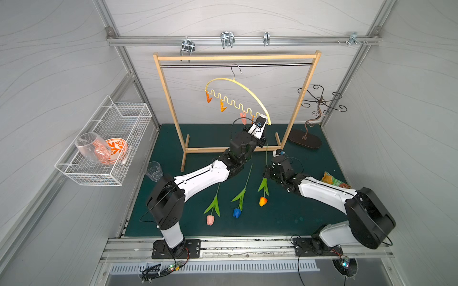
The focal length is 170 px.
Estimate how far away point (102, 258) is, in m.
0.738
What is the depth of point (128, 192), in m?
0.931
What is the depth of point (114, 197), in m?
0.802
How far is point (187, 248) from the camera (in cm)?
74.6
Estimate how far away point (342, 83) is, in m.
1.023
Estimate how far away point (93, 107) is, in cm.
69.9
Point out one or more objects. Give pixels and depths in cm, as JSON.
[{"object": "blue tulip flower", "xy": [237, 211], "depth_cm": 82.6}, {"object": "metal hook bracket", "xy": [188, 45], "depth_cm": 80.5}, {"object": "clear plastic pitcher", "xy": [89, 144], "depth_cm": 49.1}, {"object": "aluminium base rail", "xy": [117, 248], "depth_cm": 75.0}, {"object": "orange white patterned bowl", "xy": [118, 147], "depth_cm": 69.0}, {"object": "bronze wire jewelry stand", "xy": [324, 105], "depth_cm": 89.9}]
